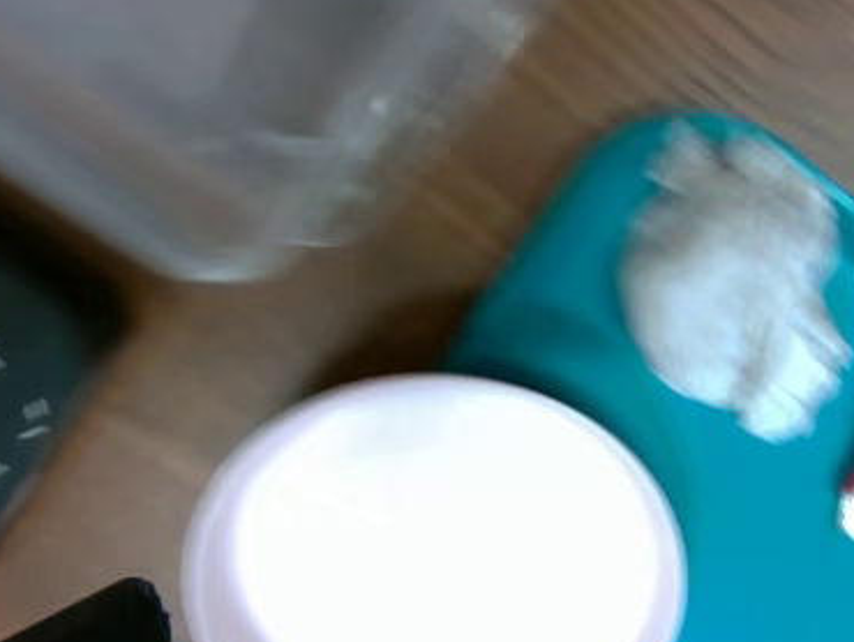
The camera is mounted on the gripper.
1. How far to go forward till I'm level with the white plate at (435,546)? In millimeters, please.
The white plate at (435,546) is 166 mm ahead.
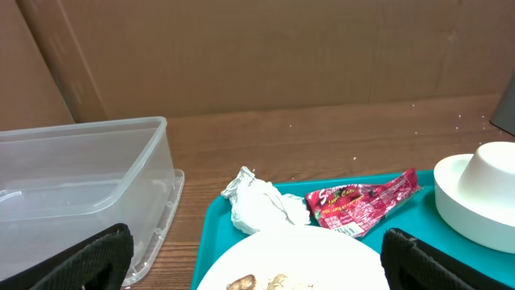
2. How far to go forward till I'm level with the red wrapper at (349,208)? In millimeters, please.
The red wrapper at (349,208) is 170 mm ahead.
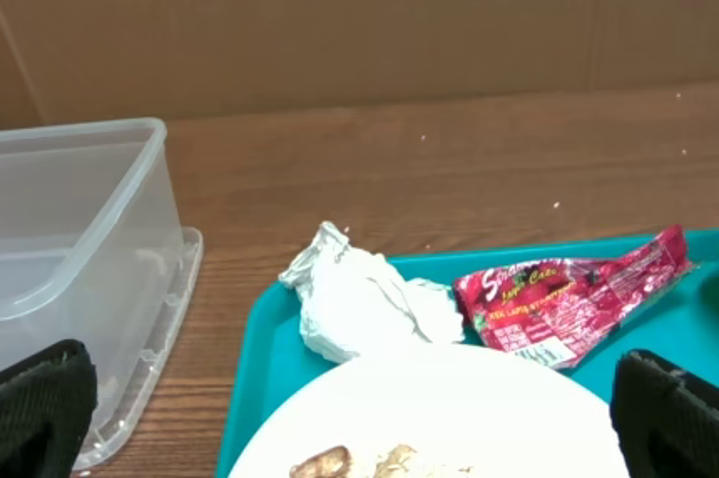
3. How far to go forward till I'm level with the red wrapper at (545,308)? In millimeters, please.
The red wrapper at (545,308) is 170 mm ahead.
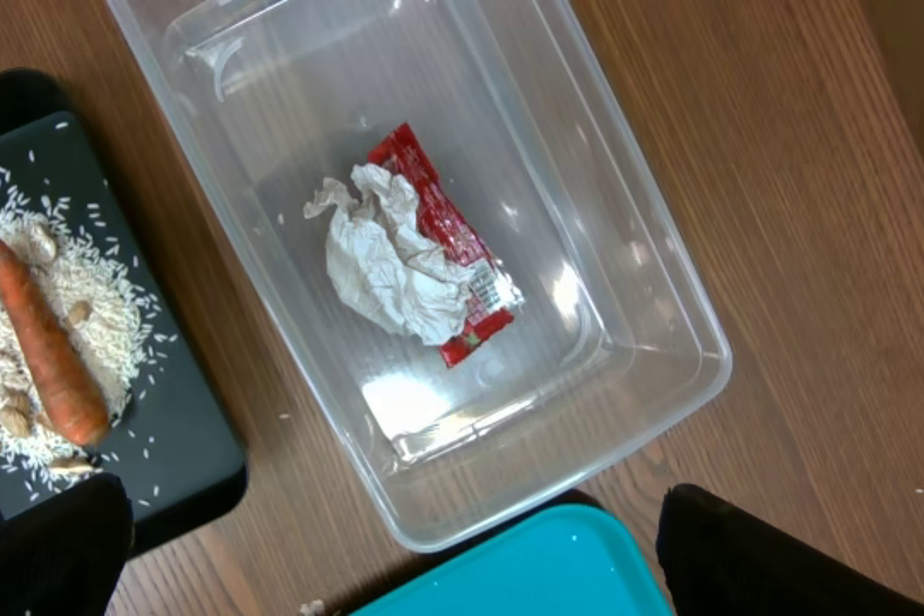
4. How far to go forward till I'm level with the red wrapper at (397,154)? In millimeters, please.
The red wrapper at (397,154) is 239 mm ahead.
